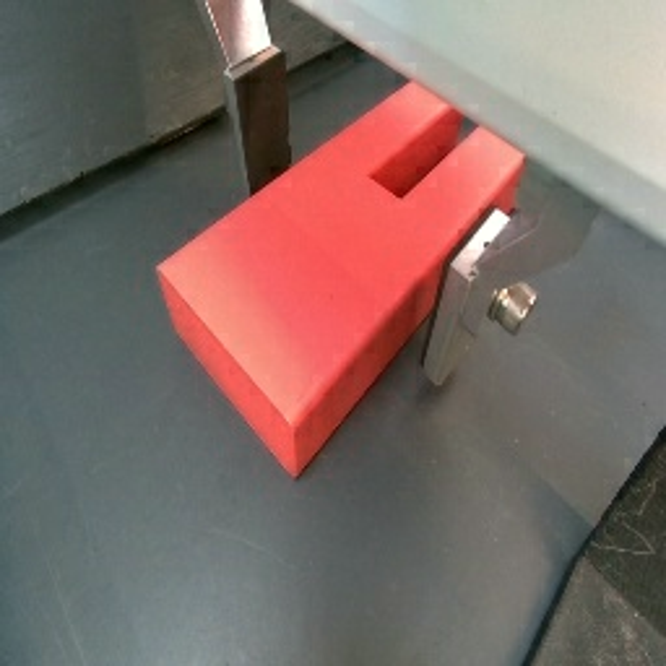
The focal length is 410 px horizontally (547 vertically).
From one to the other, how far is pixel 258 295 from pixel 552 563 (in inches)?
3.90

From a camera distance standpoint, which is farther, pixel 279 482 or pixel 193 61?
pixel 193 61

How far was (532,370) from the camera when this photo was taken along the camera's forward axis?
140 millimetres

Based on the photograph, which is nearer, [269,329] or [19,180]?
[269,329]

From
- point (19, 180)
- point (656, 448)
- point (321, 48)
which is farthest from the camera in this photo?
point (321, 48)

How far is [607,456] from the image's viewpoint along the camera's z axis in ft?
0.407

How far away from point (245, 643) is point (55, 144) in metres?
0.168

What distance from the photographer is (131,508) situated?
0.373 feet

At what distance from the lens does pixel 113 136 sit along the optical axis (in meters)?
0.183

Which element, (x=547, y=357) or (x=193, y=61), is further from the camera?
(x=193, y=61)

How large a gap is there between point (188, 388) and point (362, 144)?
0.322 ft

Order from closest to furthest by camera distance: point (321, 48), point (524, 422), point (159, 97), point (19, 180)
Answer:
point (524, 422) → point (19, 180) → point (159, 97) → point (321, 48)

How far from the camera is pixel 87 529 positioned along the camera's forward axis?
111mm

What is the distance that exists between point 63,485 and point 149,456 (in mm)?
24

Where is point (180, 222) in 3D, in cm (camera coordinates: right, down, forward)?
(-6.3, -3.6, 17.6)

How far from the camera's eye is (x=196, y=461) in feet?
0.397

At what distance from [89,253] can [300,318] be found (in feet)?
0.340

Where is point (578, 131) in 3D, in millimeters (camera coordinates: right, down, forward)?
(36, -22, 57)

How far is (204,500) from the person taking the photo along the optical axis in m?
0.115

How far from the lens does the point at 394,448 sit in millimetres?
124

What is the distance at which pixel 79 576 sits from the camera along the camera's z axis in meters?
0.105

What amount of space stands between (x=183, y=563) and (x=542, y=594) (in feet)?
0.309

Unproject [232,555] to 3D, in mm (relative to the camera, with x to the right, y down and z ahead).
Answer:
(-25, 45, 108)
